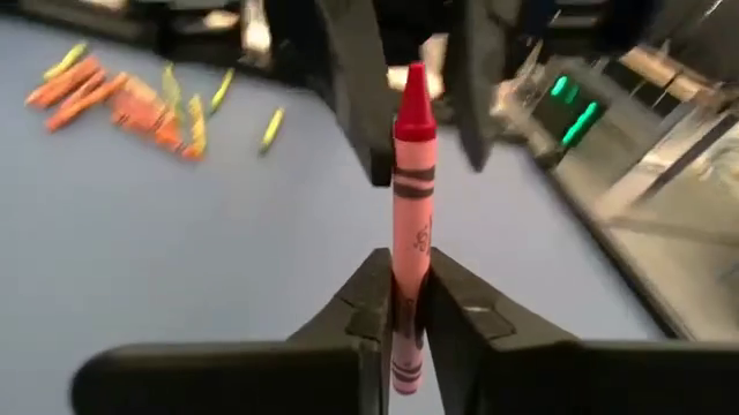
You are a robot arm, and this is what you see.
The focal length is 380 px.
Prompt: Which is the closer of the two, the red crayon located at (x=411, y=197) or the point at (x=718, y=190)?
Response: The red crayon located at (x=411, y=197) is in front.

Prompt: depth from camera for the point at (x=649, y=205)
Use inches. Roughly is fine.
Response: It's about 122 inches away.

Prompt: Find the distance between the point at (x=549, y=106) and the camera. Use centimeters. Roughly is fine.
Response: Estimated at 341 centimeters.

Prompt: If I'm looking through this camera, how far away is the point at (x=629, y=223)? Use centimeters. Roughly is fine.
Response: I'd estimate 271 centimeters.

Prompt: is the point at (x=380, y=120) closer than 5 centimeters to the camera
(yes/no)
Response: no

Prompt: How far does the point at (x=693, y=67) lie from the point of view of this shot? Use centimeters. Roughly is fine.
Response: Somewhere near 307 centimeters.

